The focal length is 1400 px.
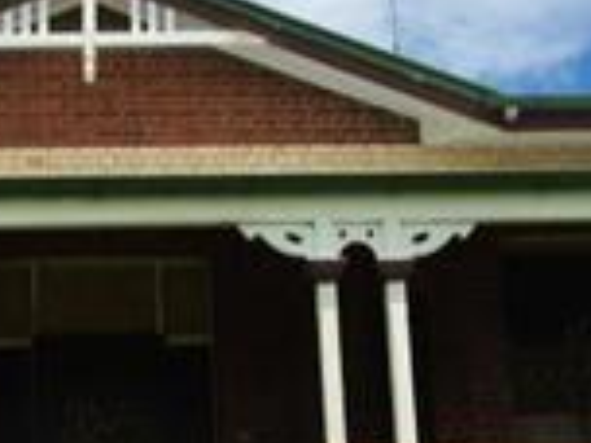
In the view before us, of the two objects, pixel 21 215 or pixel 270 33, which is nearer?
pixel 21 215

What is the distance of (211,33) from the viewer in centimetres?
1135

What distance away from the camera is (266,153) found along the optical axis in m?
11.2

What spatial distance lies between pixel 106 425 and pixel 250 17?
11.4ft

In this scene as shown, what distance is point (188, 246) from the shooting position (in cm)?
1077

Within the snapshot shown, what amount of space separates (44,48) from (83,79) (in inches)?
15.6

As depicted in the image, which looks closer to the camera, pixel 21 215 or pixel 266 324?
pixel 21 215

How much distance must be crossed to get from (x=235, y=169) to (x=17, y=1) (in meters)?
2.24

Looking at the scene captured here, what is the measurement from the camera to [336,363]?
840cm

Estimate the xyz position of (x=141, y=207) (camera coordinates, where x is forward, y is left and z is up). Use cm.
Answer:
(858, 95, 8)

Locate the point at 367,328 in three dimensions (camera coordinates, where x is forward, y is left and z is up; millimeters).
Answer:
(10653, -523, -809)

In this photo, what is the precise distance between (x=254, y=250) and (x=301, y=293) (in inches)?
18.9

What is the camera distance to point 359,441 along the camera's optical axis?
1039 centimetres

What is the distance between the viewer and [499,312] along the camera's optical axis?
10721 mm

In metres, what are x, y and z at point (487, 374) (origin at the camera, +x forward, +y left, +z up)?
(10.51, -1.40, -1.14)

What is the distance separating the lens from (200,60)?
453 inches

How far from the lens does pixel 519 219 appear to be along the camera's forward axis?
8845mm

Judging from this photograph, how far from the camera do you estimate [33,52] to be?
37.0 feet

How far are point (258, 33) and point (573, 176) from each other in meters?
3.48

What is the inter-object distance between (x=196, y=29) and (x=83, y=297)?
7.96 ft
